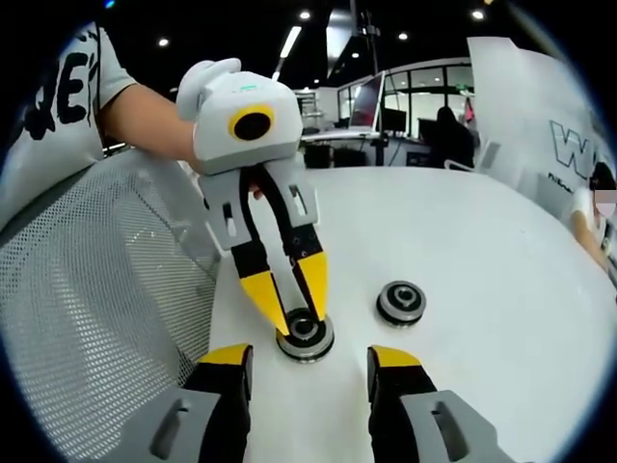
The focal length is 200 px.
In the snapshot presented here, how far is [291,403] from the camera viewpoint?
0.10m

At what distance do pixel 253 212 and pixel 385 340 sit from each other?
0.974ft

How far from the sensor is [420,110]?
2721mm

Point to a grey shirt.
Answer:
(48, 126)

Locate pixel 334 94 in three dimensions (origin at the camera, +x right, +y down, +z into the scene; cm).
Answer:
(56.6, -360.3, 383.4)

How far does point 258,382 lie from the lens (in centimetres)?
11.8

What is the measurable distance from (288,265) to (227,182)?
0.389 ft

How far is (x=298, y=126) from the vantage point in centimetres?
12.2

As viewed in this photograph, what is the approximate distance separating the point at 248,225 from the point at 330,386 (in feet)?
0.41

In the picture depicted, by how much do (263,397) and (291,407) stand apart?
0.02 metres

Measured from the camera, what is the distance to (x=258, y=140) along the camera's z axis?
116 millimetres

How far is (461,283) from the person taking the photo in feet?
0.60

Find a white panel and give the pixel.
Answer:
(516, 92)

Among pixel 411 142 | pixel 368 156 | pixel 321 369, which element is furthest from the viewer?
pixel 368 156

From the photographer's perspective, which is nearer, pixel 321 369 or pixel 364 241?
pixel 321 369

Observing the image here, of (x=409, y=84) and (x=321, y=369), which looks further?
(x=409, y=84)

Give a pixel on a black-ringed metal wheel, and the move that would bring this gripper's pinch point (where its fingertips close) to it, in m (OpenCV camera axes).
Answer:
(307, 336), offset (-0.006, 0.001, 0.006)

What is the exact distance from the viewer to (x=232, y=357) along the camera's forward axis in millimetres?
88

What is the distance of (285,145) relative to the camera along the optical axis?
0.427 feet

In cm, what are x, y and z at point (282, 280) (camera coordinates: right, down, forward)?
(-2.8, 3.5, 20.6)
